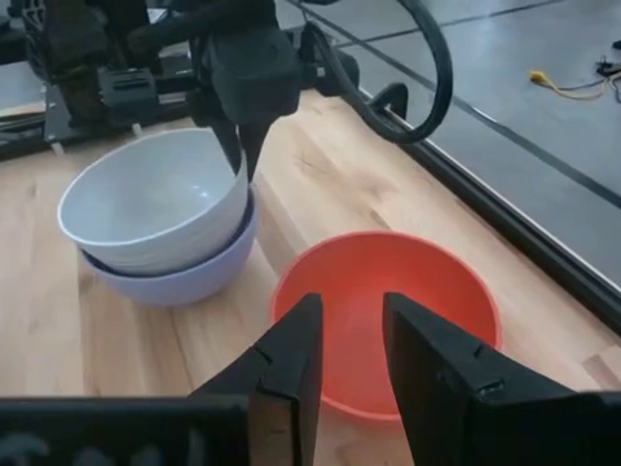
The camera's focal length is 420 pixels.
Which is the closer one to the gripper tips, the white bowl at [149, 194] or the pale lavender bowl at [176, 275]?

The pale lavender bowl

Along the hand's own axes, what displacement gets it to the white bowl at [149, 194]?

6.2 in to the left, then 1.7 in down, then 10.6 in forward

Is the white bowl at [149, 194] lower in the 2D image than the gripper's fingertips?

Nope

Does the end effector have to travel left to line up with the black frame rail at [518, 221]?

Nope

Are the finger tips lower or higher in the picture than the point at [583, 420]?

Higher

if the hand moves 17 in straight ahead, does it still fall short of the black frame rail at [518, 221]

Nope

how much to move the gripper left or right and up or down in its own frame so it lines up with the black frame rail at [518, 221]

7.6 in to the right, then 3.1 in down

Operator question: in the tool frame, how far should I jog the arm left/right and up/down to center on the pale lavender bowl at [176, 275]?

4.3 in to the left, then 3.1 in down

